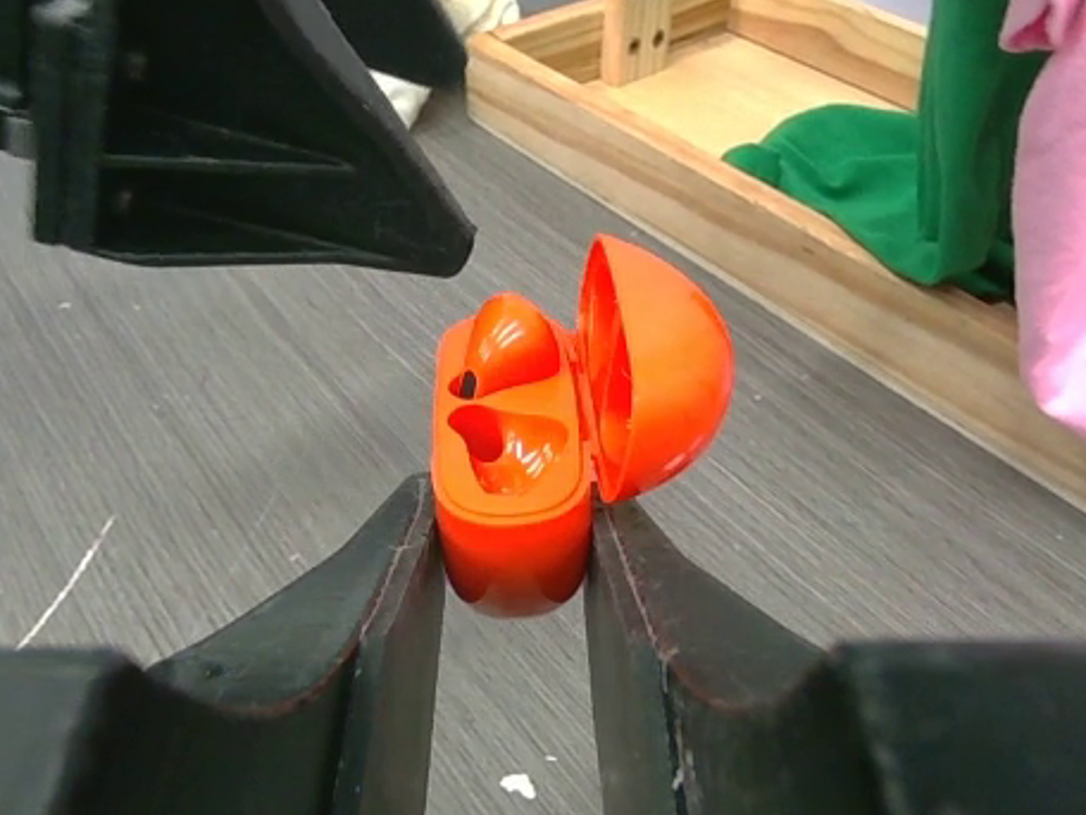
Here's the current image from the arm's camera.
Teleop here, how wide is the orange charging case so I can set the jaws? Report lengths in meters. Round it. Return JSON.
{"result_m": 0.05}
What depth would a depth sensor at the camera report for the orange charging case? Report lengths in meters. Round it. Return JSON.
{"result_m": 0.13}
